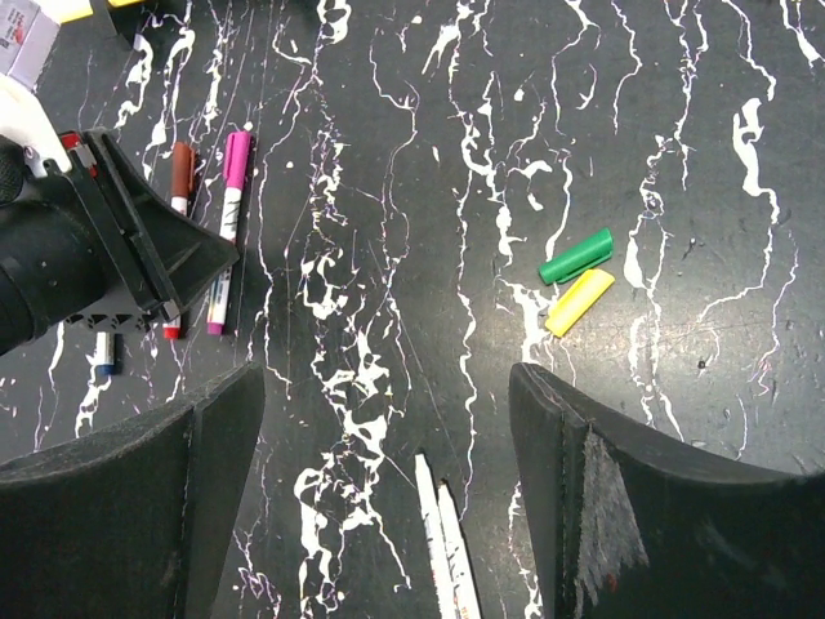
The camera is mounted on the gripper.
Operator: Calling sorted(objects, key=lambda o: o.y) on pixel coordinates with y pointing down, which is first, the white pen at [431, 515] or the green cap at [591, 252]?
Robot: the green cap
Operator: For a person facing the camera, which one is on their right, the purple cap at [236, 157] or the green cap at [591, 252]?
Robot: the purple cap
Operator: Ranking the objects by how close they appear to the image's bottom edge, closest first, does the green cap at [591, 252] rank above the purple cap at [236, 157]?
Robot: yes
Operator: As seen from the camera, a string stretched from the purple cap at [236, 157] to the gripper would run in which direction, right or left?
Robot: right
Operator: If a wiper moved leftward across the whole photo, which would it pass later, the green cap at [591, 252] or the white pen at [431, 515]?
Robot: the white pen
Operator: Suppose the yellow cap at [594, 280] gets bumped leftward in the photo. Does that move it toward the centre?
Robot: yes
